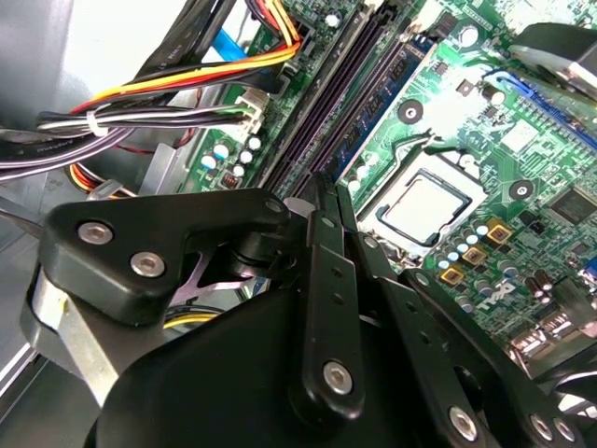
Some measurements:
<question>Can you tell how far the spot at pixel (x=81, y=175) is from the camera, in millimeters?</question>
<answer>184</answer>
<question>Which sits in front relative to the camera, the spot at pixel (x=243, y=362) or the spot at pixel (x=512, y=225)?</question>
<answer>spot at pixel (x=243, y=362)</answer>
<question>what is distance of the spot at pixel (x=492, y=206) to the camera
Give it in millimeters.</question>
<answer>201</answer>
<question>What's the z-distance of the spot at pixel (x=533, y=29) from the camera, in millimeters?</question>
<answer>127</answer>
